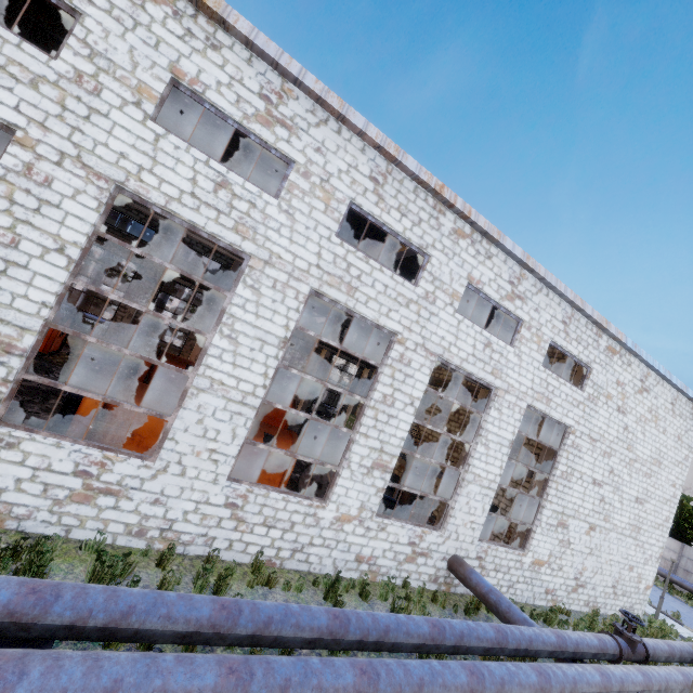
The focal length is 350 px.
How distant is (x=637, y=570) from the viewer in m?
16.7

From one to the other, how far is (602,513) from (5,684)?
1899 cm

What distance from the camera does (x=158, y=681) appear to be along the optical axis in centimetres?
385

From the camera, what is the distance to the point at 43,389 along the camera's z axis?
13.2 metres

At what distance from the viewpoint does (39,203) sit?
6.42 m

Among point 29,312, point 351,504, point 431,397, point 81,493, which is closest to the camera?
point 29,312

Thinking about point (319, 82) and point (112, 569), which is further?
point (319, 82)

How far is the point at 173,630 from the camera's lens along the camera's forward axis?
475 centimetres

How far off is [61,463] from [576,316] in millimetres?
16143

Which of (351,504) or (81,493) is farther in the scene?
(351,504)

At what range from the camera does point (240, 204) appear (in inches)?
310

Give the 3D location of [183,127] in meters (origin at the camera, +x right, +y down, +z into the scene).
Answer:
(-5.97, -8.03, 12.69)

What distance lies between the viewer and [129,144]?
692 cm

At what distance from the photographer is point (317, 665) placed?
4.86m

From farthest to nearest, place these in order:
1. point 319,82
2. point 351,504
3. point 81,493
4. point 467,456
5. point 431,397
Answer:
point 431,397, point 467,456, point 351,504, point 319,82, point 81,493

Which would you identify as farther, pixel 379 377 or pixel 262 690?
pixel 379 377

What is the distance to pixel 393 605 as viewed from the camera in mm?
9070

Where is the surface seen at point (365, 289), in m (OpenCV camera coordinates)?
(0.51, -1.54, 9.38)

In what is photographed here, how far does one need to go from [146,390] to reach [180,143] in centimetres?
693

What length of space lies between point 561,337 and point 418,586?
9.90m

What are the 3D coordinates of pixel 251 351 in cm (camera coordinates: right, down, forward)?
(-226, 12, 825)

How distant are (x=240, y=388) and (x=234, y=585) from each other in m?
4.34

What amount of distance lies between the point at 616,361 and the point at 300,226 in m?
14.3
